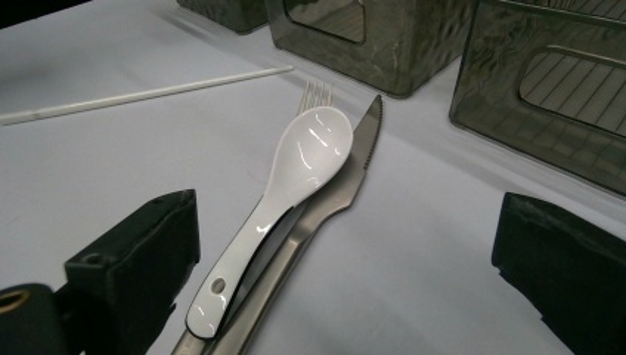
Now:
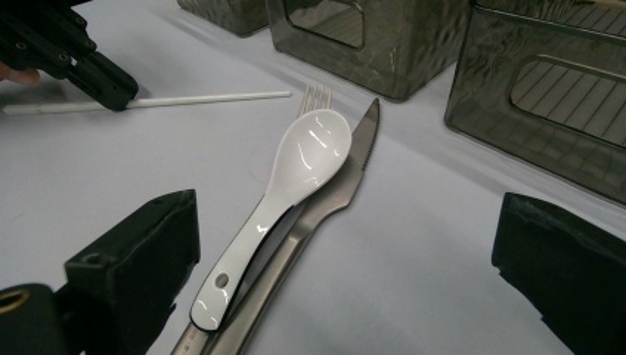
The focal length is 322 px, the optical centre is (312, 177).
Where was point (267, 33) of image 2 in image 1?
[267, 30]
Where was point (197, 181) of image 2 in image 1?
[195, 181]
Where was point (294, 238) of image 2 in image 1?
[294, 241]
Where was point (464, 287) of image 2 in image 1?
[471, 291]
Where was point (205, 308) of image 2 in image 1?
[203, 314]
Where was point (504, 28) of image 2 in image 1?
[511, 19]
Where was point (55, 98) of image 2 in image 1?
[53, 100]
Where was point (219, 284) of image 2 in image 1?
[215, 290]
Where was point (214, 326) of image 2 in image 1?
[211, 333]
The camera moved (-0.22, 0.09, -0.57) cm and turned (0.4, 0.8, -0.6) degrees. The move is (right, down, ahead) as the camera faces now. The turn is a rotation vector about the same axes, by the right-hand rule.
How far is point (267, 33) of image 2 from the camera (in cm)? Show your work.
Same point in image 1: (267, 30)
Lens distortion: small
With the camera's turn undone = (267, 30) rotated by (-0.4, -0.8, 0.6) degrees = (264, 32)
Disparity in x = 264 - 267 = -3 px, too small to triangulate
Estimated depth ≈ 33.4 cm
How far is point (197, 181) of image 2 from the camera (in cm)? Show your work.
Same point in image 1: (195, 181)
Lens distortion: small
With the camera's turn undone = (195, 181) rotated by (-0.4, -0.8, 0.6) degrees = (190, 182)
Disparity in x = 190 - 197 = -7 px, too small to triangulate
Estimated depth ≈ 20.2 cm
